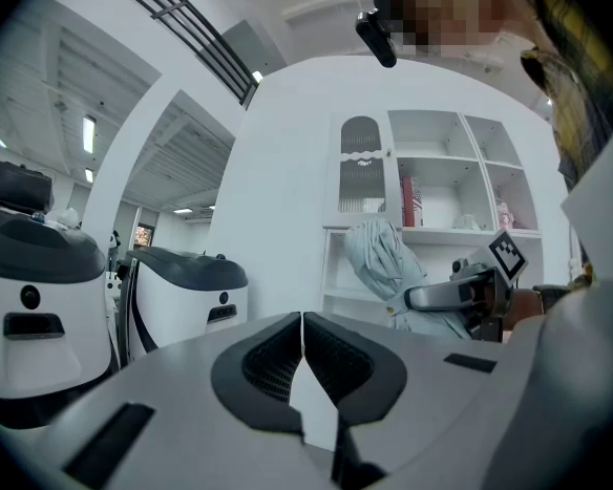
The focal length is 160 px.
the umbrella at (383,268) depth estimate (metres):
0.184
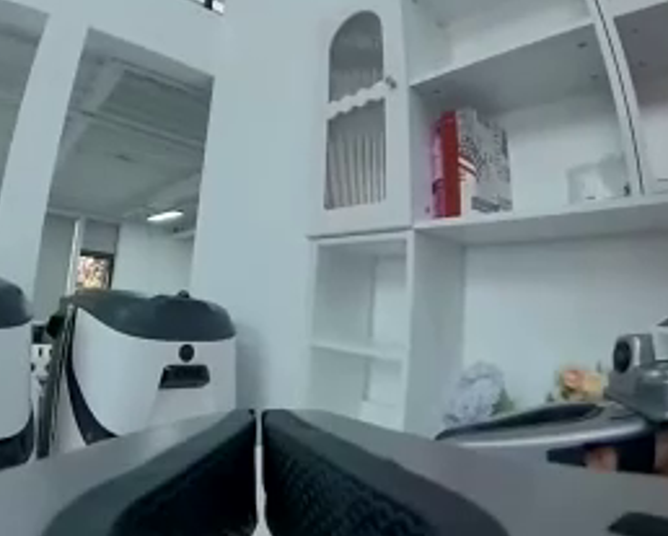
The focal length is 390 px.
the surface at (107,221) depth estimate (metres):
6.362
